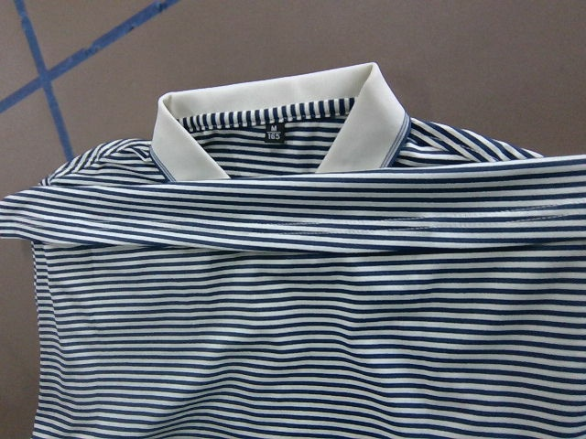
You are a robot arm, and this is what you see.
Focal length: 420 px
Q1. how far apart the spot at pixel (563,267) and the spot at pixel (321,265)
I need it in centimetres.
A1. Around 14.1 centimeters.

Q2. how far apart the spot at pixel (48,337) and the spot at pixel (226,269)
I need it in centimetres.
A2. Around 17.7 centimeters.

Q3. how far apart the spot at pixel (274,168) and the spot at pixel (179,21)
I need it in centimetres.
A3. Around 13.6 centimeters.

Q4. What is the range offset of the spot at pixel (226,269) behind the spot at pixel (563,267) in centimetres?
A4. The gap is 5.4 centimeters.

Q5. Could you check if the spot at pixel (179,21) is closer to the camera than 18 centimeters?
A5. no

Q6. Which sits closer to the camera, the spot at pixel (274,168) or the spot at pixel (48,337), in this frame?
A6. Going with the spot at pixel (274,168).

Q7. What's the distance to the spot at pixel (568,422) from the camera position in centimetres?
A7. 24.2 centimeters, roughly.

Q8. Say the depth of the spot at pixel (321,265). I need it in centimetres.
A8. About 27.7 centimeters.

